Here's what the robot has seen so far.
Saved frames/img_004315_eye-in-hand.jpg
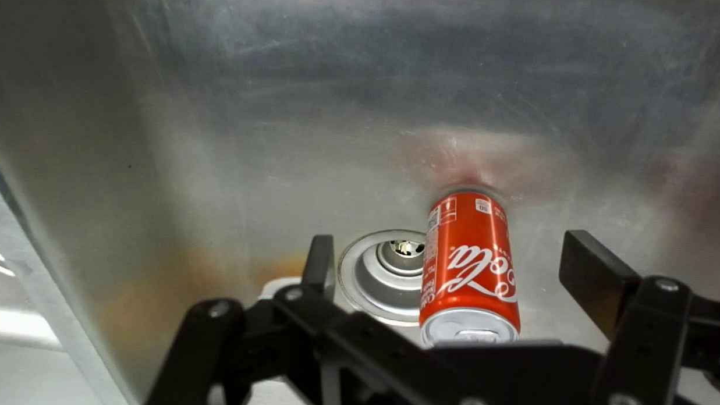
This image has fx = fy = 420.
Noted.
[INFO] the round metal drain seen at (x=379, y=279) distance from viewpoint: 41.0 cm
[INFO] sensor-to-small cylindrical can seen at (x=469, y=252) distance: 25.3 cm
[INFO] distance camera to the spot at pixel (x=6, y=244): 20.7 cm
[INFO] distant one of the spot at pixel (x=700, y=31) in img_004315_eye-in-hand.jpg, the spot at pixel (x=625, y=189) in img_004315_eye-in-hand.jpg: the spot at pixel (x=625, y=189) in img_004315_eye-in-hand.jpg
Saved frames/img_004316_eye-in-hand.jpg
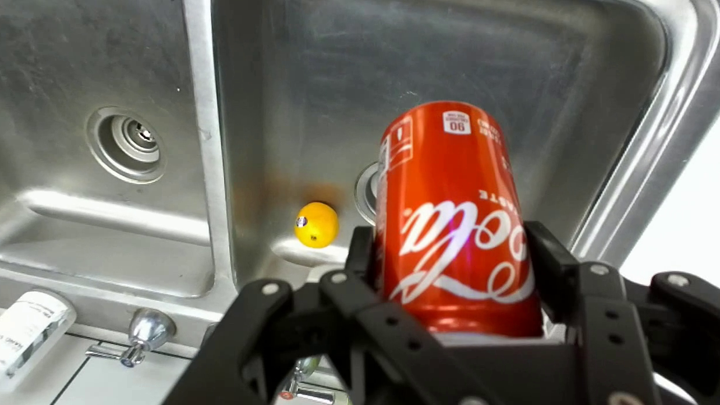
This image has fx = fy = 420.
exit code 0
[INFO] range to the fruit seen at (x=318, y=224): 55.2 cm
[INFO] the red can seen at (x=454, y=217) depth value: 13.6 cm
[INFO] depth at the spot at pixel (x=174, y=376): 60.9 cm
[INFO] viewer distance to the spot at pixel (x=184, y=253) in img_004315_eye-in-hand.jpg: 33.4 cm
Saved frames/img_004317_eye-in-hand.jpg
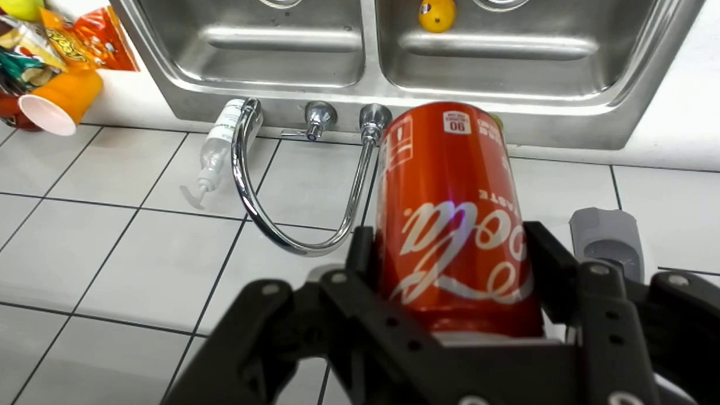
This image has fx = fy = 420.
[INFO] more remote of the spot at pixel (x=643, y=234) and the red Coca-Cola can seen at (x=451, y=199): the spot at pixel (x=643, y=234)
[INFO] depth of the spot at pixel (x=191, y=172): 81.4 cm
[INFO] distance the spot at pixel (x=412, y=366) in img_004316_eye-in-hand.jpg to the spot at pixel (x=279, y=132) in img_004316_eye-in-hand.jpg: 47.6 cm
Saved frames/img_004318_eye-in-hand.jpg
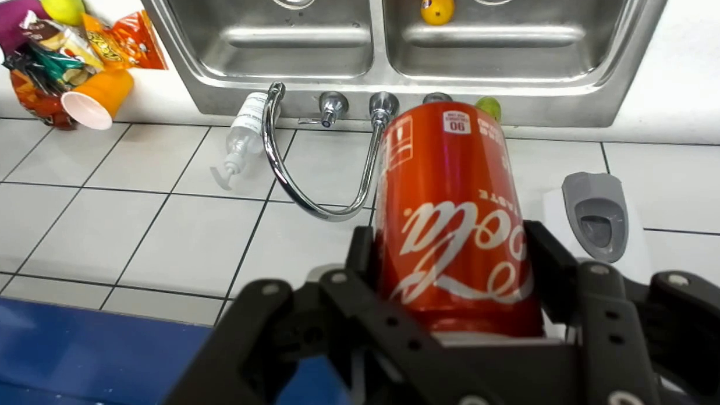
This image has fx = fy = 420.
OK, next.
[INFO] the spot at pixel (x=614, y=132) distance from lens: 77.8 cm
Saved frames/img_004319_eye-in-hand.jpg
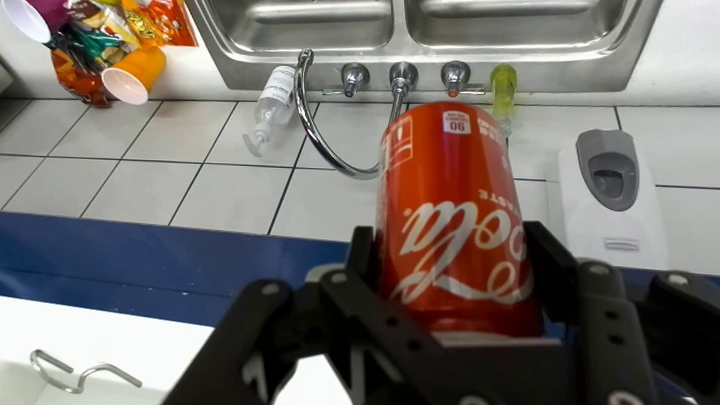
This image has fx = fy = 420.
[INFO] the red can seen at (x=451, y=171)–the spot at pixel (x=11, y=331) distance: 46.5 cm
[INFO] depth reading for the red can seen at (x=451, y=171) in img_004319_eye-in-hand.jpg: 14.7 cm
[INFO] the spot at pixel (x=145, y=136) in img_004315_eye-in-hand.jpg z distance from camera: 26.8 cm
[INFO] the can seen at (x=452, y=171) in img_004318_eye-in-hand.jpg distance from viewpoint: 14.7 cm
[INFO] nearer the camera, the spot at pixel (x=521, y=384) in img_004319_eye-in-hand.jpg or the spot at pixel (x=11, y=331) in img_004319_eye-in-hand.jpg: the spot at pixel (x=521, y=384) in img_004319_eye-in-hand.jpg
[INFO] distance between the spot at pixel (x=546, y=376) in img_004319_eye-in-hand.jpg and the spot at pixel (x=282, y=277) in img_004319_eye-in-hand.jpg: 22.8 cm
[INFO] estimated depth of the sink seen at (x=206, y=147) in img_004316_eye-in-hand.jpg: 41.8 cm
